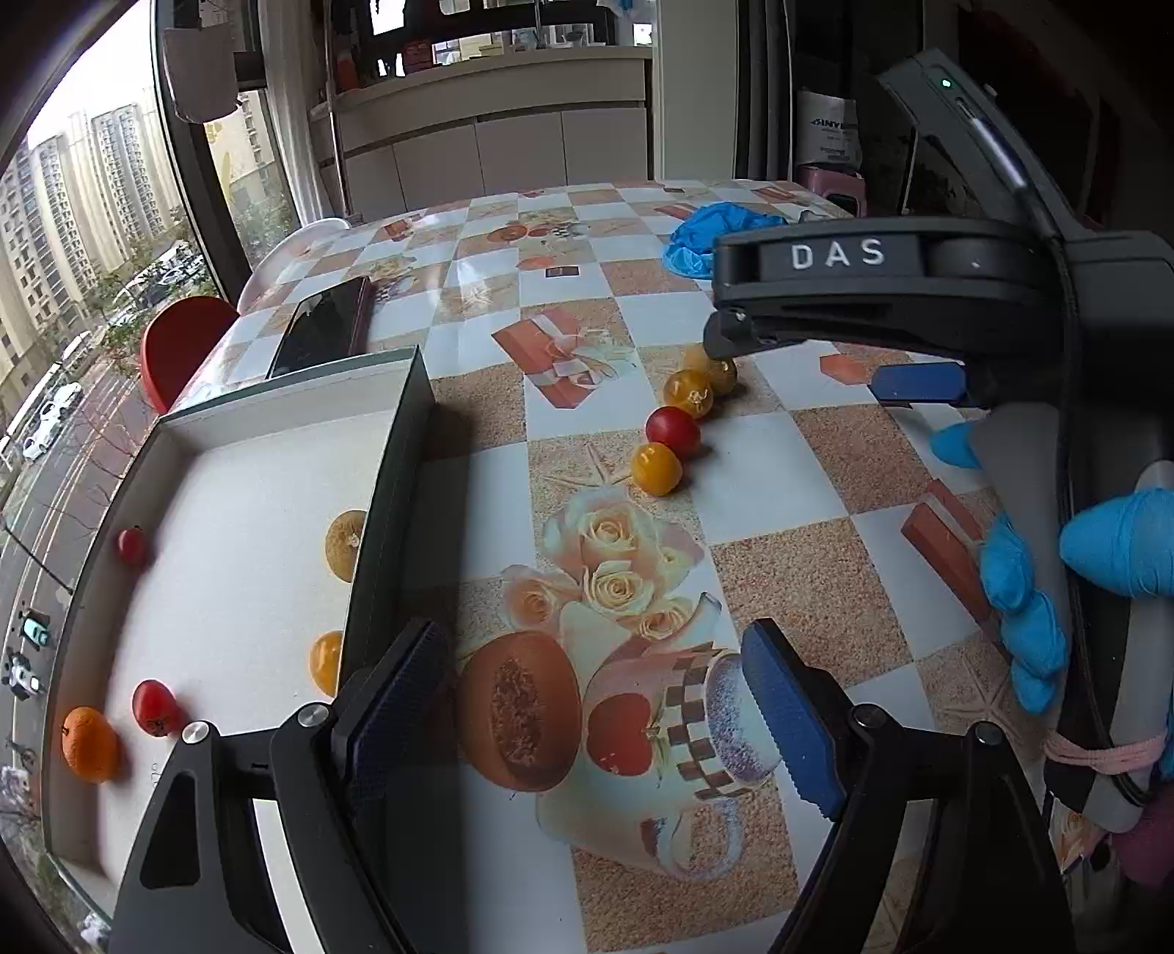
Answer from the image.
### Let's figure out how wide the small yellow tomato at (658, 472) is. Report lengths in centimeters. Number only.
2.0

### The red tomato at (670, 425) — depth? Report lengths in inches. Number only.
7.1

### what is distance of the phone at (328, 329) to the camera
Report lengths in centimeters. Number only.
28.4

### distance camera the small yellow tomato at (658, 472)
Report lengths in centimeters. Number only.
17.2

